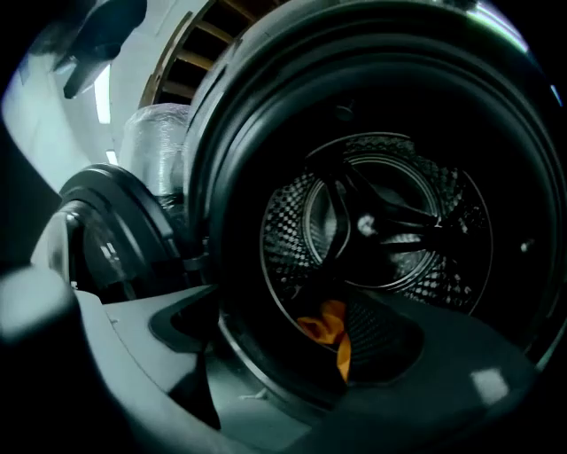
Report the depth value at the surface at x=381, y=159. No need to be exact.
Close to 15 inches.
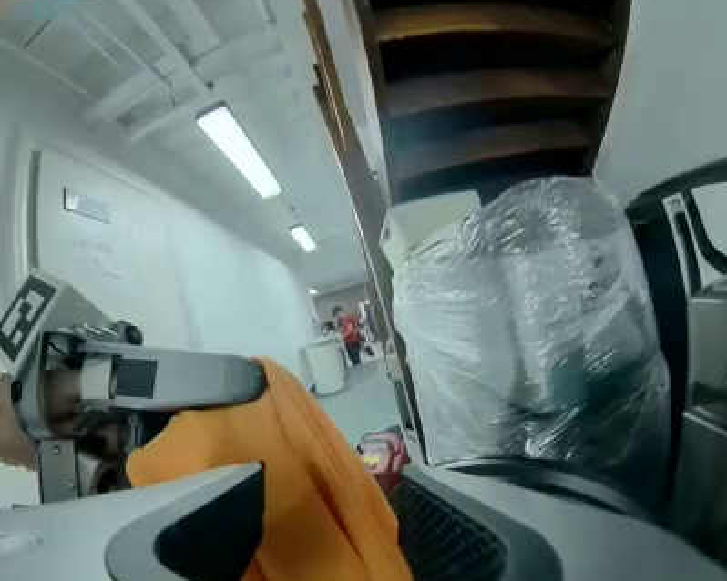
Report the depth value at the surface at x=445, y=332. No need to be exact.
Close to 24 inches.
